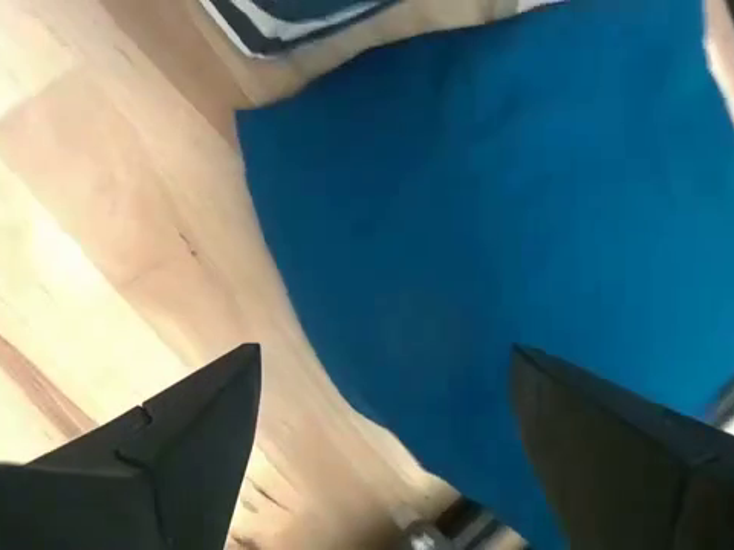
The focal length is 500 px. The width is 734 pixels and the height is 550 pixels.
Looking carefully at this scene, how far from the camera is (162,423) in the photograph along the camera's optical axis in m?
0.066

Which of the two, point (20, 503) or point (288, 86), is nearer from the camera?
point (20, 503)

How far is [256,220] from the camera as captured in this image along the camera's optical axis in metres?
0.217

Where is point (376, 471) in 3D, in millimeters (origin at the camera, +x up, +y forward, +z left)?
(-98, 247, -5)

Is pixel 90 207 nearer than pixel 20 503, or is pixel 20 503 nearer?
pixel 20 503

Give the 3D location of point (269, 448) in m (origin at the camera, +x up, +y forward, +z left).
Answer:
(-0.082, 0.230, 0.046)

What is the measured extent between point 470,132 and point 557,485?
0.423 feet

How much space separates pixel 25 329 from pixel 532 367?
19.8 centimetres

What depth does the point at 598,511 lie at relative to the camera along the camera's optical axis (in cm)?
7.7

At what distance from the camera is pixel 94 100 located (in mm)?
193

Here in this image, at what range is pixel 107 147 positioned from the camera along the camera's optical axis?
0.645ft

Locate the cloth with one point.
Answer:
(519, 262)

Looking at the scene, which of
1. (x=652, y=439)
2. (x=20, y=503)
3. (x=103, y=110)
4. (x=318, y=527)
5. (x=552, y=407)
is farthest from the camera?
(x=318, y=527)

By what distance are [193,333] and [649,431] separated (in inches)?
7.30

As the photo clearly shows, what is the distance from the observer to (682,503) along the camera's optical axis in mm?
62

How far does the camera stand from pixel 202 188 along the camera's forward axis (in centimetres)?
20.9

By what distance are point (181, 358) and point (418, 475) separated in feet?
0.437

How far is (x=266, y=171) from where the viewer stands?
20.2 cm
